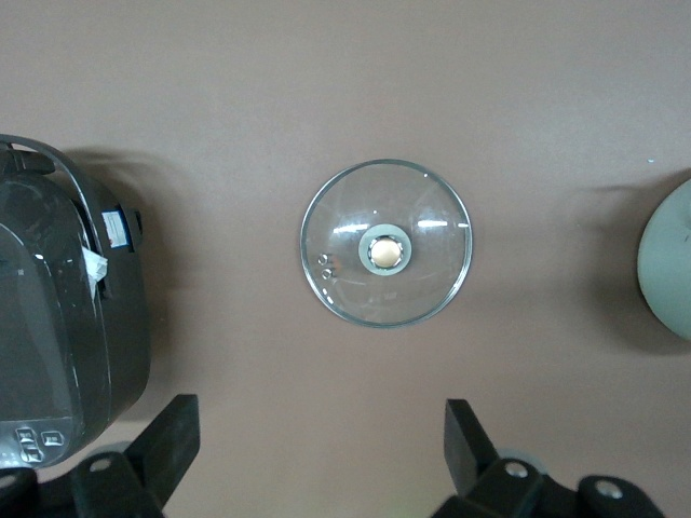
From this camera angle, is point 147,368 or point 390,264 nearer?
point 390,264

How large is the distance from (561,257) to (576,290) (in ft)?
0.176

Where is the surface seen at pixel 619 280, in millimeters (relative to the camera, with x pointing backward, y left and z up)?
(-589, -383, -23)

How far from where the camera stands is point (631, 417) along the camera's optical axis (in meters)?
0.620

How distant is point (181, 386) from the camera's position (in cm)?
64.7

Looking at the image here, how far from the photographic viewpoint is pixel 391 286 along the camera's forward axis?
1.987 ft

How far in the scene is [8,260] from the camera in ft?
1.411

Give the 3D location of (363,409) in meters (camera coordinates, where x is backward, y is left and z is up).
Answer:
(-0.639, -0.022, -0.223)

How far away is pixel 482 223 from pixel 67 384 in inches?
21.52

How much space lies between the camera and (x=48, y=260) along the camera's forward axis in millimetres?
438

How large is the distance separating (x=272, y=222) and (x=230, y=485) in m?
0.431

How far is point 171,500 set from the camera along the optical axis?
26.83 inches

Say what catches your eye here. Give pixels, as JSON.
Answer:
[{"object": "glass lid", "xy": [385, 244]}]

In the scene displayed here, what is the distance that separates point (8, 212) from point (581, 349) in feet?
2.420

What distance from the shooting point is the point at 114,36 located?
22.32 inches

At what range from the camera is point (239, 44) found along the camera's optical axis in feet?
1.843

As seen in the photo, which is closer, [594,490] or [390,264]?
[594,490]

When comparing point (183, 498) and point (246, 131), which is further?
point (183, 498)
